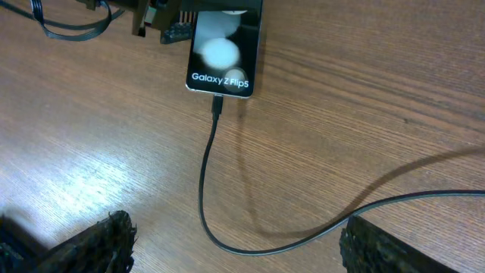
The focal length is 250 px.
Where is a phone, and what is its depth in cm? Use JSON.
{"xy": [224, 48], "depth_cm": 26.4}
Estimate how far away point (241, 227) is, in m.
0.25
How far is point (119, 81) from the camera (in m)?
0.34
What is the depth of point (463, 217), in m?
0.19
